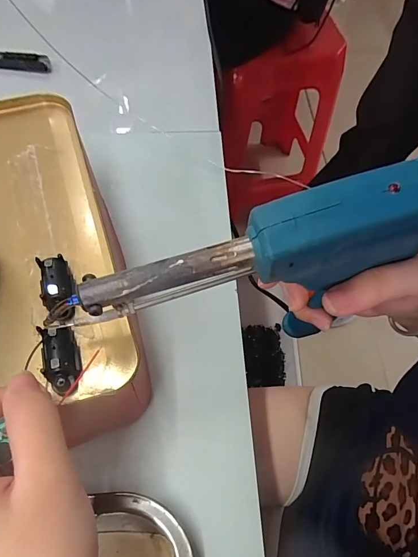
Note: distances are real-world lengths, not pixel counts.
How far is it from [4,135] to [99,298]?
187 millimetres

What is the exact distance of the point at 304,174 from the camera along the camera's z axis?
1339mm

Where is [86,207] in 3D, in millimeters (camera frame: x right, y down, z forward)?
(-79, -36, 237)

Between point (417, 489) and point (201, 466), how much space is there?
0.16m

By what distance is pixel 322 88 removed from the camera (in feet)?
3.76

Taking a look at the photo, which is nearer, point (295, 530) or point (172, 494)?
point (172, 494)

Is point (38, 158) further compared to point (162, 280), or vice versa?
point (38, 158)

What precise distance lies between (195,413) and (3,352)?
0.400ft

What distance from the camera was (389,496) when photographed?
0.27m

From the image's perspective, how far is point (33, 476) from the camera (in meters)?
0.11

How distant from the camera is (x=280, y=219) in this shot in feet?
0.53

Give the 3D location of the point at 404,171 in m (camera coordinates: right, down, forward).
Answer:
(0.078, -0.037, 0.169)

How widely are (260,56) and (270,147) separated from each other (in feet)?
1.88

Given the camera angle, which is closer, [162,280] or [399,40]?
[162,280]

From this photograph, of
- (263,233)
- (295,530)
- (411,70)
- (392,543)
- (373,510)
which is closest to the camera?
(263,233)

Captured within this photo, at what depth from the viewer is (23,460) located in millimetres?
113

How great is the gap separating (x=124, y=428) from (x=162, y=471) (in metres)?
0.04

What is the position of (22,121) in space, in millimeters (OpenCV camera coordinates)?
(-136, -101, 287)

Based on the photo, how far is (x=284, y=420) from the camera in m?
0.41

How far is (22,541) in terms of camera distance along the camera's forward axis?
92mm

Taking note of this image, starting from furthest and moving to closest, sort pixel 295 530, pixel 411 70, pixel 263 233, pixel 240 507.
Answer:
pixel 411 70, pixel 295 530, pixel 240 507, pixel 263 233

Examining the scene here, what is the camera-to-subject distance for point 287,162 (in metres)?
1.60

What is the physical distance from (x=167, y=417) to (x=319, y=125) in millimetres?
1193
